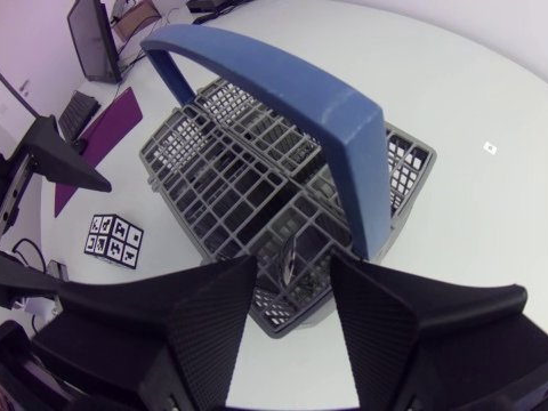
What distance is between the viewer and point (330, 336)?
22.0 centimetres

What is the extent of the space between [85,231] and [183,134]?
1.194 ft

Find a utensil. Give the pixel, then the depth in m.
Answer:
[290, 254], 0.137 m

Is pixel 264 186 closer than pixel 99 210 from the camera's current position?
Yes

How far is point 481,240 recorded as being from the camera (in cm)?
20.3

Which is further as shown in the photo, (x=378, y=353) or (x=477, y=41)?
(x=477, y=41)

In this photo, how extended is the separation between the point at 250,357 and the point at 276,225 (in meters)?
0.167

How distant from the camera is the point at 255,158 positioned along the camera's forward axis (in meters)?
0.179

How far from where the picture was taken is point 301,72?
66 mm

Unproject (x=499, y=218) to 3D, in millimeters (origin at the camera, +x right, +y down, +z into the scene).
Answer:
(242, 18, 202)

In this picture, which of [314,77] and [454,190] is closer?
[314,77]

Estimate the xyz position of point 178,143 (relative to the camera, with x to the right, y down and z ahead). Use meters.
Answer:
(-0.086, -0.054, 0.216)

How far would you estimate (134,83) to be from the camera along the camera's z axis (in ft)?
2.048

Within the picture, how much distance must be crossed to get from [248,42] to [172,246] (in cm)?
29.5

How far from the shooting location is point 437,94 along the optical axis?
11.51 inches

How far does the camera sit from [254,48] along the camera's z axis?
0.245 feet

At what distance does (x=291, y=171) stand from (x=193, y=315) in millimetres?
117

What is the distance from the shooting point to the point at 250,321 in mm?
249
